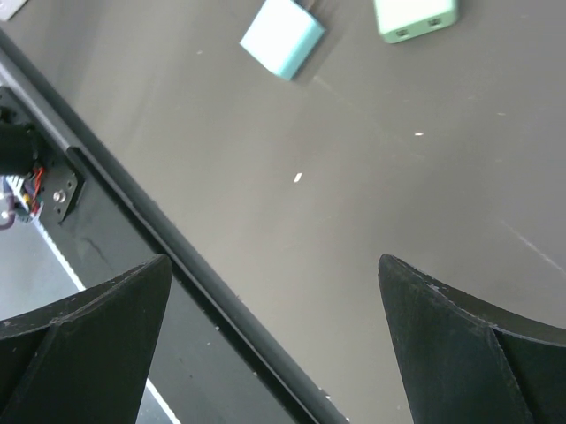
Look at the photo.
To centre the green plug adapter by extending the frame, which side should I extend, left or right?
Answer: right
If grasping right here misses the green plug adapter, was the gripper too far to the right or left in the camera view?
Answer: left
